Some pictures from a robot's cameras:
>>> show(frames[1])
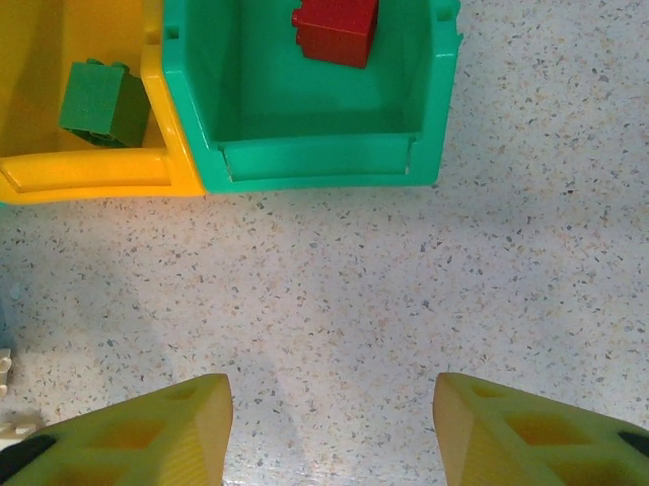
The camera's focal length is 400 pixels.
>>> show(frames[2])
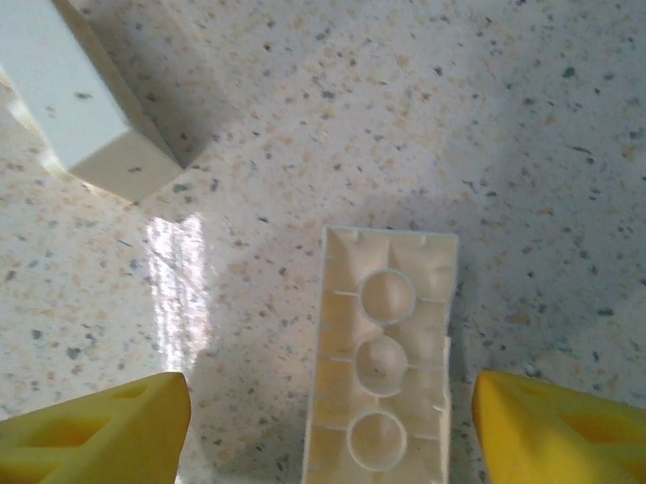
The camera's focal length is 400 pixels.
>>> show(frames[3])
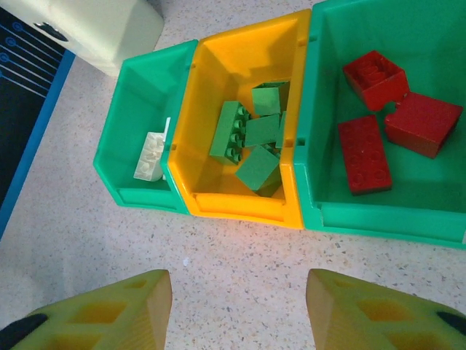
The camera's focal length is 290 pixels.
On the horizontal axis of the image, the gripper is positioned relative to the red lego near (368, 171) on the left.
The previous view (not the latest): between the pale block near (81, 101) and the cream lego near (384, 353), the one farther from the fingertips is the pale block.
